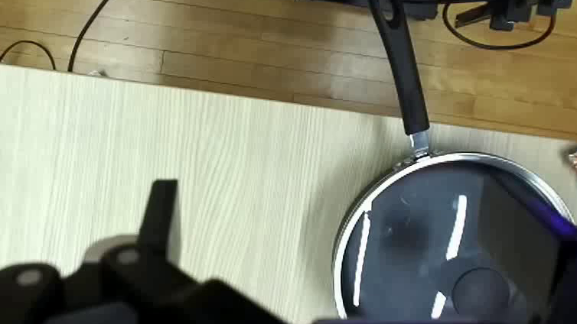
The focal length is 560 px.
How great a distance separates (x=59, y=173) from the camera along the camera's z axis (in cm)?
62.7

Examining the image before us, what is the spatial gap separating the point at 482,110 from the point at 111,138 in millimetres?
1167

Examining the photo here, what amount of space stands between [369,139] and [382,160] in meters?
0.030

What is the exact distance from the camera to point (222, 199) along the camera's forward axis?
0.661 metres

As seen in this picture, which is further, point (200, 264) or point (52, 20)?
point (52, 20)

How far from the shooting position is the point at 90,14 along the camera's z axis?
1.293 meters

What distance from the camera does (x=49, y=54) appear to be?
128.7 cm

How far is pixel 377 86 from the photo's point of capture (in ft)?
4.793

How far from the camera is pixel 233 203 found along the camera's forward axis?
66.4 centimetres

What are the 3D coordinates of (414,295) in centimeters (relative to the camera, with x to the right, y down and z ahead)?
(15.0, 16.1, 70.7)

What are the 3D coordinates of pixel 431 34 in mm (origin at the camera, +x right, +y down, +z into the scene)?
(369, -335, 1504)

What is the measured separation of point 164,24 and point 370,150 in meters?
0.857

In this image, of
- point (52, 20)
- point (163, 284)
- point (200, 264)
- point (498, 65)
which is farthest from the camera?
point (498, 65)

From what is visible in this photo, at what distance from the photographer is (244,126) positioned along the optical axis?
0.652 meters

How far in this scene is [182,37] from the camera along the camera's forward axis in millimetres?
1369

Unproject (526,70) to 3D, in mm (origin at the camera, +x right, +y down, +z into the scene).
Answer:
(619, -242, 1550)

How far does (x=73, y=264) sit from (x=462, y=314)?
47.4 cm

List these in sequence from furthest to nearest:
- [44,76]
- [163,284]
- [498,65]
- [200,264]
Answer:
1. [498,65]
2. [200,264]
3. [44,76]
4. [163,284]

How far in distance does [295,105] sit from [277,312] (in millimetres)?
253

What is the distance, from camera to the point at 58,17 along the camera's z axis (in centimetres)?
128.4

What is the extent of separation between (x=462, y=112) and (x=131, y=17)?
35.24 inches

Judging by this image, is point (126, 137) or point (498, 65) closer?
point (126, 137)

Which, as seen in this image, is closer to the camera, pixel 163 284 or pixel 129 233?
pixel 163 284
